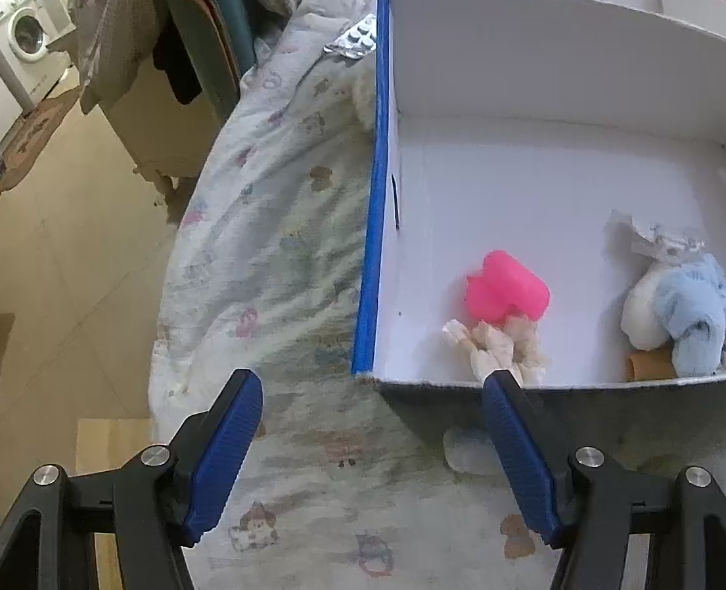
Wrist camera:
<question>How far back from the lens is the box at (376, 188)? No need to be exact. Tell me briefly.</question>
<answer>The distance between the lens and the box at (376, 188) is 16 cm.</answer>
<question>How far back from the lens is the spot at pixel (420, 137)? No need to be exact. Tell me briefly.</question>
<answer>The distance between the lens and the spot at pixel (420, 137) is 30 cm.</answer>
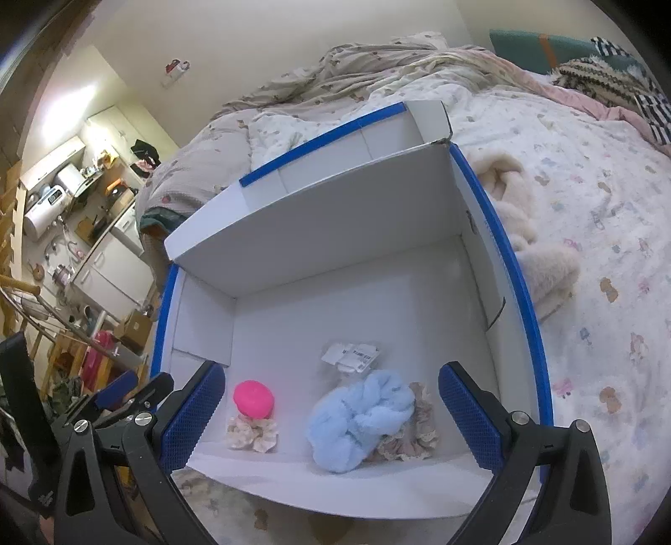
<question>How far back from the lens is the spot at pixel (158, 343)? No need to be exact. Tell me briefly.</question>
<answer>The distance between the lens and the spot at pixel (158, 343) is 24 cm.</answer>
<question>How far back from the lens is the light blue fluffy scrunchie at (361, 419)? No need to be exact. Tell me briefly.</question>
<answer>The distance between the lens and the light blue fluffy scrunchie at (361, 419) is 18 cm.</answer>
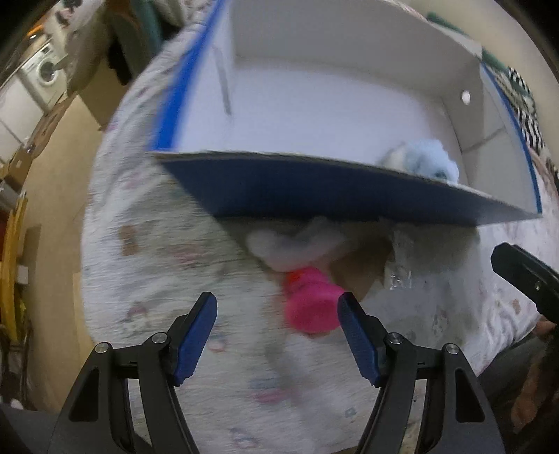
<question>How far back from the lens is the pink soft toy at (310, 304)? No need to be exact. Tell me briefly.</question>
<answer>The distance between the lens and the pink soft toy at (310, 304) is 13 cm.</answer>
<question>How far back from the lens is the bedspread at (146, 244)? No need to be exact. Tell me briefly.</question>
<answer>The distance between the lens and the bedspread at (146, 244) is 16 cm.</answer>
